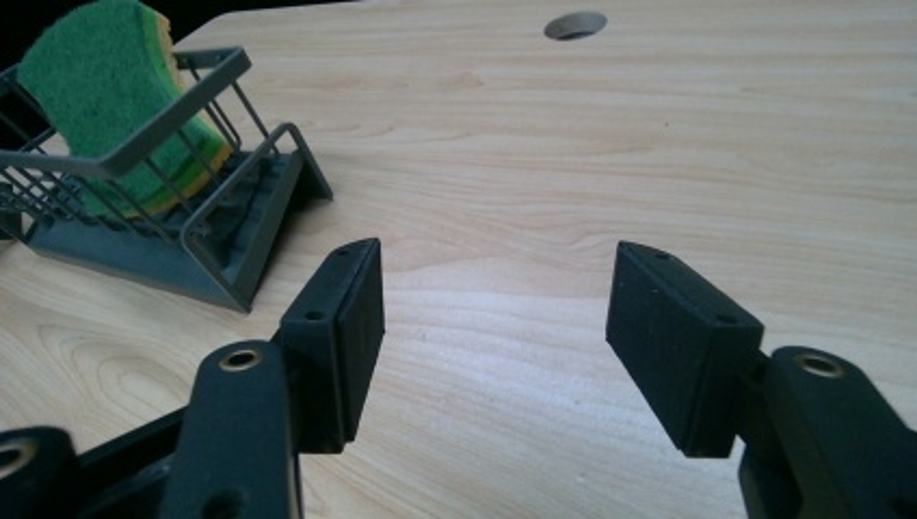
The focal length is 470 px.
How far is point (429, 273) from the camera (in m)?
0.24
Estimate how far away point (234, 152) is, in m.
0.27
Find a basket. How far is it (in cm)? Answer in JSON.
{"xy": [193, 251], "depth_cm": 22.4}
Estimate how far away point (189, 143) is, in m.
0.22
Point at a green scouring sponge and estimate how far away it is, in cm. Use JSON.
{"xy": [100, 78], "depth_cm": 23.0}
